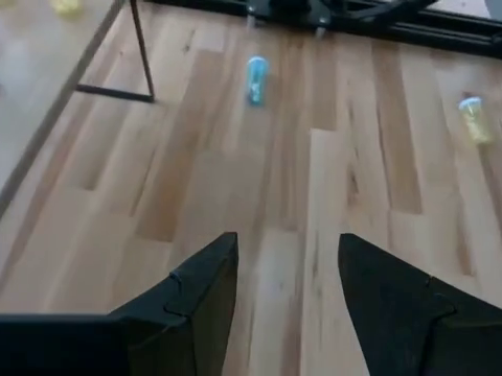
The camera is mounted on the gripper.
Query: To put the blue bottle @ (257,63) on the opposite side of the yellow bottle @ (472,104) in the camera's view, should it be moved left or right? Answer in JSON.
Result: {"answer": "right"}
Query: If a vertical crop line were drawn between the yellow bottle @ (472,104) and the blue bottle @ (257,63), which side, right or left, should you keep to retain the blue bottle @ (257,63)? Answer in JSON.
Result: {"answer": "left"}
